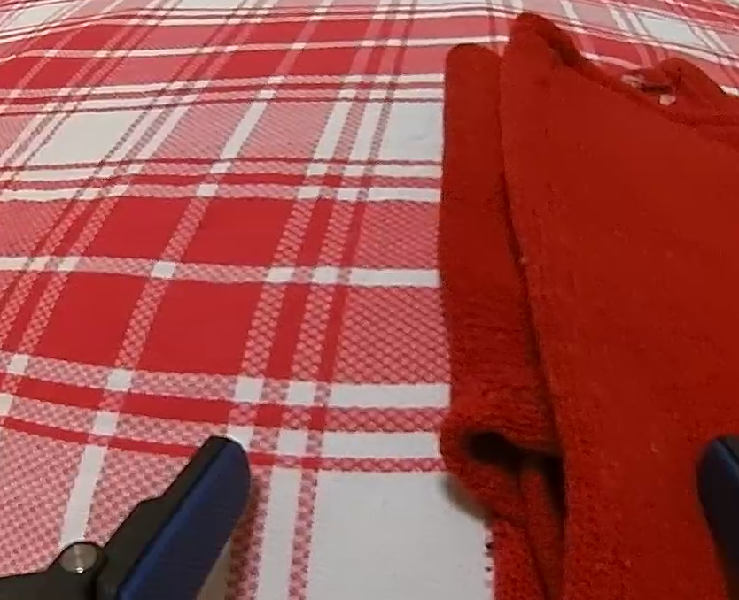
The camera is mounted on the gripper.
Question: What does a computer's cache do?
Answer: It keeps frequently used data close at hand so it can be read faster.

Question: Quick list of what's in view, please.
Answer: Plaid cloth, folded knit item, two gripper fingers

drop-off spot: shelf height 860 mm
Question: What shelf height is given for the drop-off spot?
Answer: The drop-off spot's shelf height is given as 860 mm.

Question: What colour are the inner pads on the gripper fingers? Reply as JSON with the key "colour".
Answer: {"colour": "blue"}

Question: Estimate depth: the point at (x=228, y=529).
Answer: 4.0 inches

Question: How far into the scene is the point at (x=51, y=534), counting from the camera?
Answer: 4.2 inches

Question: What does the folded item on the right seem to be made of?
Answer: It seems to be made of a soft knitted fabric.

